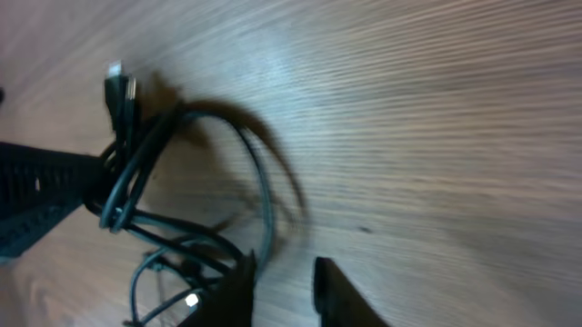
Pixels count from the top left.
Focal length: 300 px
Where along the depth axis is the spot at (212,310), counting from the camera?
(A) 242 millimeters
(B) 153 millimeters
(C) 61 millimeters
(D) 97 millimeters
(C)
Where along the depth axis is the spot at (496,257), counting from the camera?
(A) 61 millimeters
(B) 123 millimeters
(B)
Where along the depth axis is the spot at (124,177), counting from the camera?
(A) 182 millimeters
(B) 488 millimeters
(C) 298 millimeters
(A)
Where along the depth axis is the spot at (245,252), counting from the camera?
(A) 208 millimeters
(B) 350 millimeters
(A)
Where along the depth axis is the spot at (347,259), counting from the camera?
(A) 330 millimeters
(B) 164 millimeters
(B)
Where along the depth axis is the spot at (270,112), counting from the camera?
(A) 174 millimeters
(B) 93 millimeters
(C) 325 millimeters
(A)
